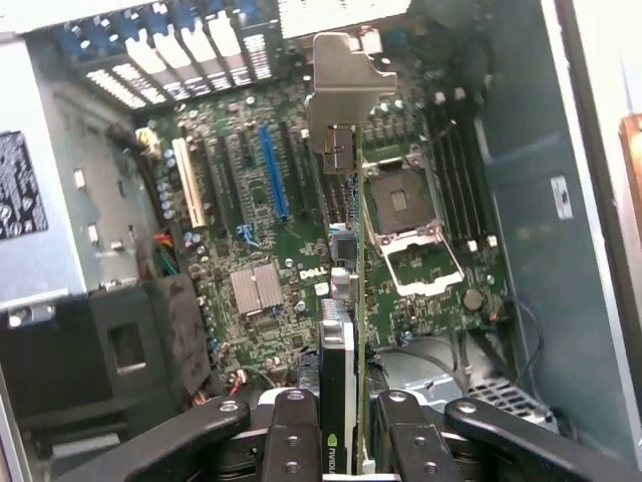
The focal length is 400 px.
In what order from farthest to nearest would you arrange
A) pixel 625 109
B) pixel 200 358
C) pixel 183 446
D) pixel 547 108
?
pixel 625 109, pixel 200 358, pixel 547 108, pixel 183 446

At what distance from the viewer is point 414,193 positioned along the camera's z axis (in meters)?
0.395

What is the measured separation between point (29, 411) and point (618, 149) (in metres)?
0.583

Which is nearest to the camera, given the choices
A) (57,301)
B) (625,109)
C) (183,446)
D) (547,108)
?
(183,446)

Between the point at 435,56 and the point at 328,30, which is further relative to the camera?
the point at 435,56

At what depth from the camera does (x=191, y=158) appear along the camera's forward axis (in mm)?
387

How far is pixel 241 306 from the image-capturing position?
384 millimetres

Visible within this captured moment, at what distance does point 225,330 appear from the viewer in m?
0.395

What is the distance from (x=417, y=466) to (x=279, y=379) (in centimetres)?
33.9

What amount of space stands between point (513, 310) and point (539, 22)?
0.260 m

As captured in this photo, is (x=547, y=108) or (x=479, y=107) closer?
(x=547, y=108)

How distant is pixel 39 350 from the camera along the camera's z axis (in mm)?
246

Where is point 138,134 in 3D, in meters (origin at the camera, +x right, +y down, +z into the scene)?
(-0.168, -0.103, 0.364)

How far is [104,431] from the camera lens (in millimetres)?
257

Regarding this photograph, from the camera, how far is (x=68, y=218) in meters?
0.248

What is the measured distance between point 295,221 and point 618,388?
28.8 centimetres

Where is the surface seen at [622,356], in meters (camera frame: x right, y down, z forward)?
(0.198, 0.073, 0.256)

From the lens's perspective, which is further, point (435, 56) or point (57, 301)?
point (435, 56)

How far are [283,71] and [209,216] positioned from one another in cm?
16.0

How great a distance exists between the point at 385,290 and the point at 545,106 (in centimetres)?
20.9

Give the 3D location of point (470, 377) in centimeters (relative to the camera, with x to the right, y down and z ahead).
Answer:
(16.0, 13.9, 41.6)

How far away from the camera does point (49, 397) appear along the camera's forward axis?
24.7cm

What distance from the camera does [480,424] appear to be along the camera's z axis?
0.092 metres
